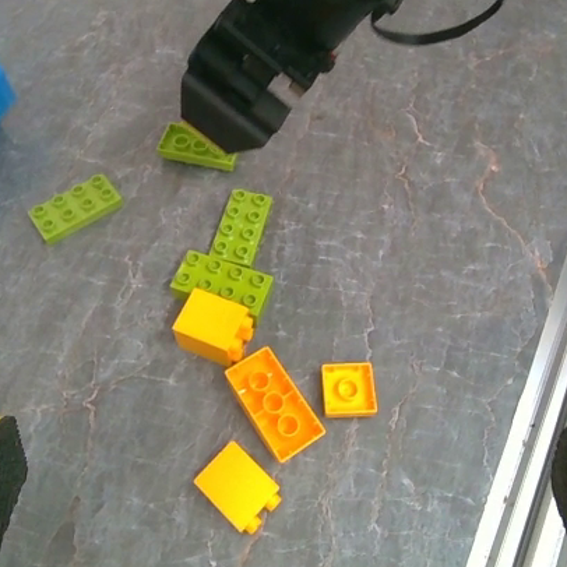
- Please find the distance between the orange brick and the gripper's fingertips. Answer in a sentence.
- That's about 24.7 cm.
